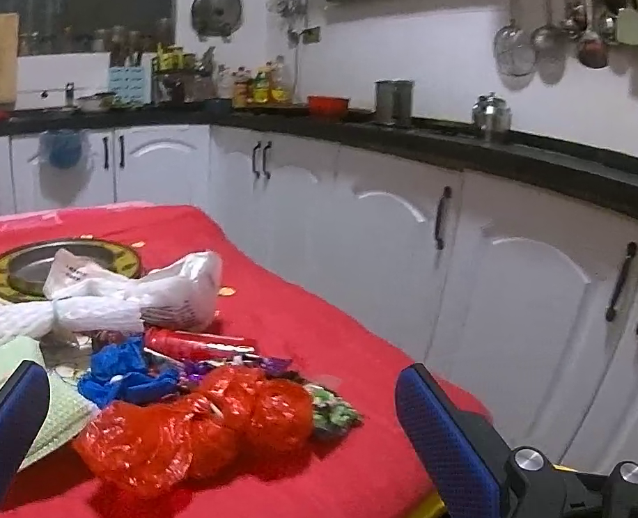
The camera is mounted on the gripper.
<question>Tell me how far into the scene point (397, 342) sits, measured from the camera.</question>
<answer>Estimated at 1000 millimetres.</answer>
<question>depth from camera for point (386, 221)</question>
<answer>Around 983 millimetres.</answer>
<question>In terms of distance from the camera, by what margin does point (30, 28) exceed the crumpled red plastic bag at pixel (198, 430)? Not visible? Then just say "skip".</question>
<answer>Close to 1370 millimetres.</answer>
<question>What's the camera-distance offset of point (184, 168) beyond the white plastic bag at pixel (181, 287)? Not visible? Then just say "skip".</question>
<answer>Roughly 1332 millimetres farther from the camera.</answer>
